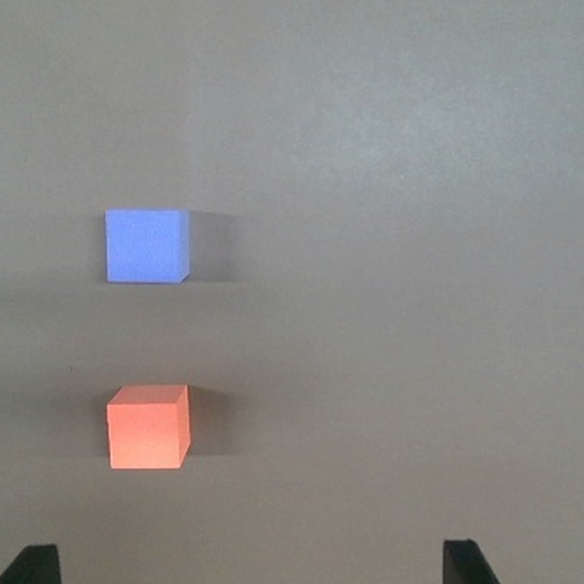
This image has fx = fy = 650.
**To slide the blue block at <148, 240> to the horizontal centre of the photo, which way should it move, left or right?**
Right

**Which way should the orange block at <148, 415> slide to reach the nearer side edge of the photo, right or left?**
Left

**If one sentence says the orange block at <148, 415> is not left of centre and another says the orange block at <148, 415> is not right of centre, which sentence is correct, the first or the second?**
The second

**Scrolling through this picture from its lower end, which of the orange block at <148, 415> or the blue block at <148, 240> do you come across first?**
The orange block

